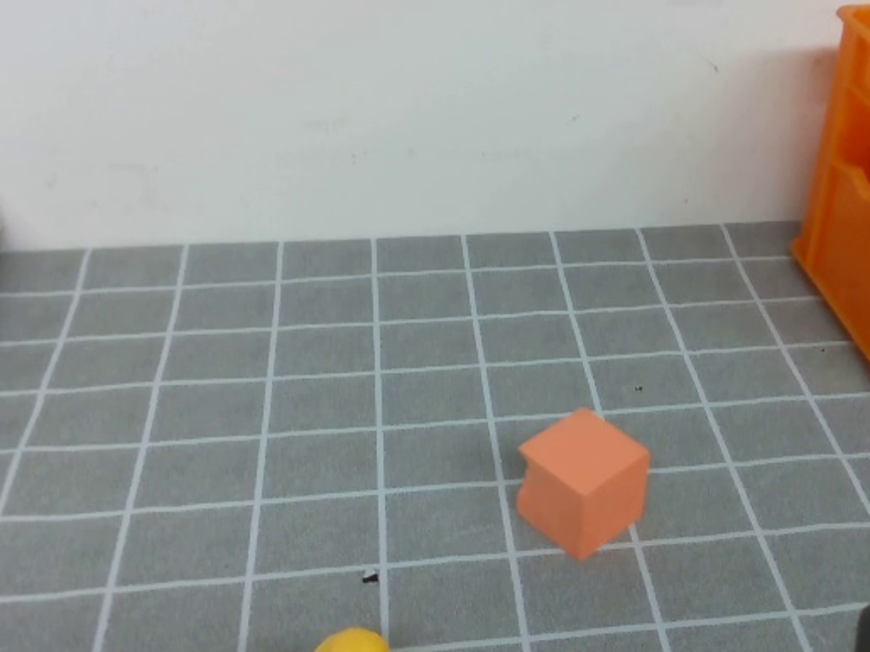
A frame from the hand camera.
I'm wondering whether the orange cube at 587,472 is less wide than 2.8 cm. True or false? false
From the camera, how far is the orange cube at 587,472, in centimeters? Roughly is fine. 37 cm
